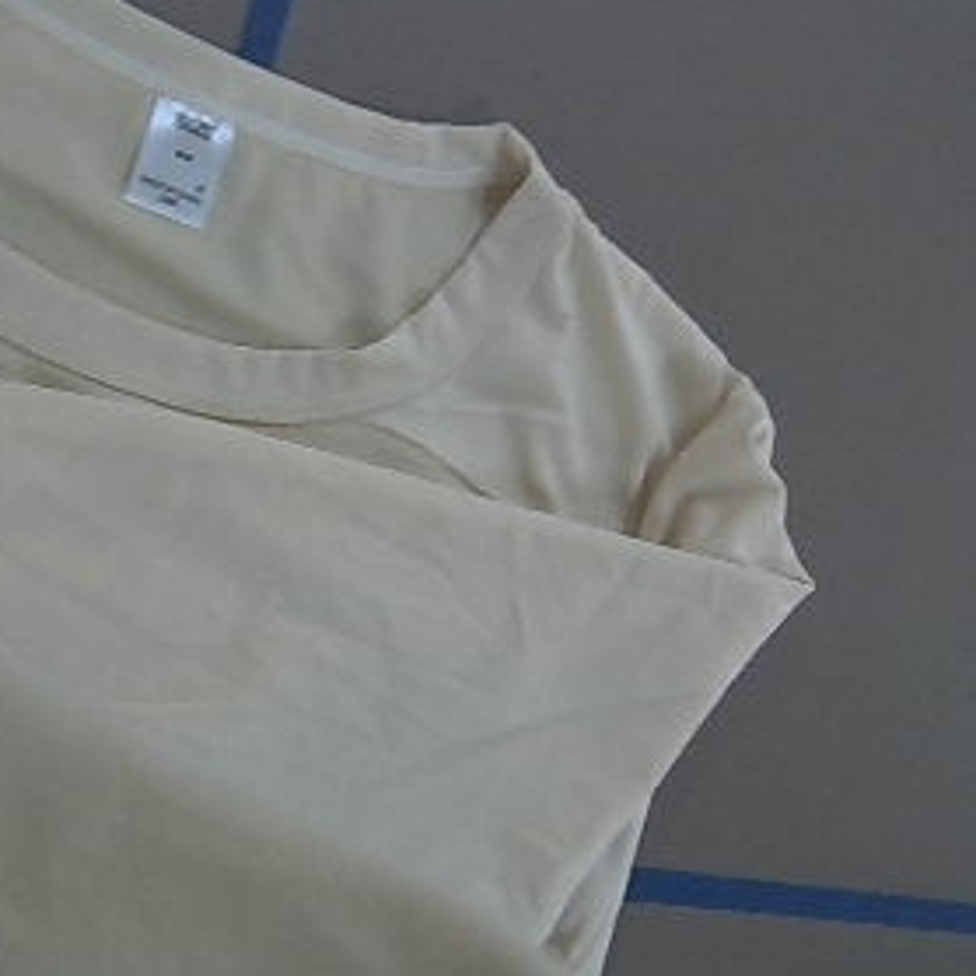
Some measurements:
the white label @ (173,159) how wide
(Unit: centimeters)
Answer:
2.0 centimetres
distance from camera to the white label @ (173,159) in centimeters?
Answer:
37.2 centimetres
